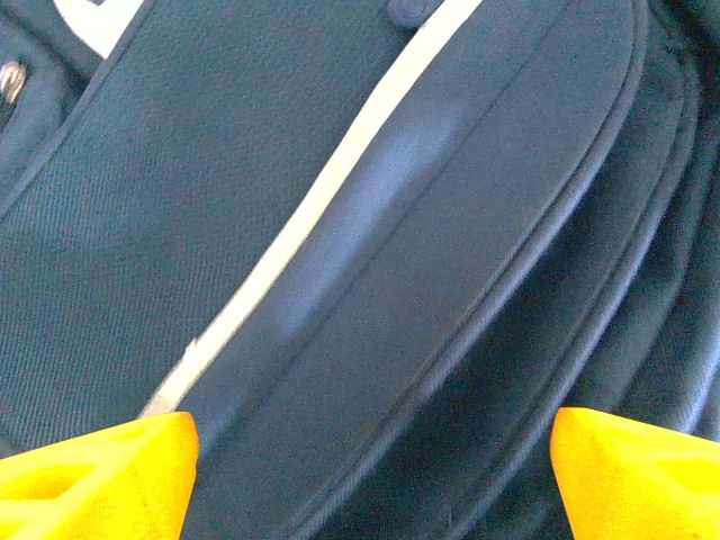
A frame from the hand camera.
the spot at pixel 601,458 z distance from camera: 7.5 cm
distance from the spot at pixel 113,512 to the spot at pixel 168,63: 14.6 cm
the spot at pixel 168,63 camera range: 15.6 cm
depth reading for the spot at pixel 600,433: 7.6 cm
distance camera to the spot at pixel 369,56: 14.2 cm
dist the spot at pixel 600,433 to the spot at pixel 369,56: 12.4 cm
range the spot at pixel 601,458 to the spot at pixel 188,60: 16.7 cm
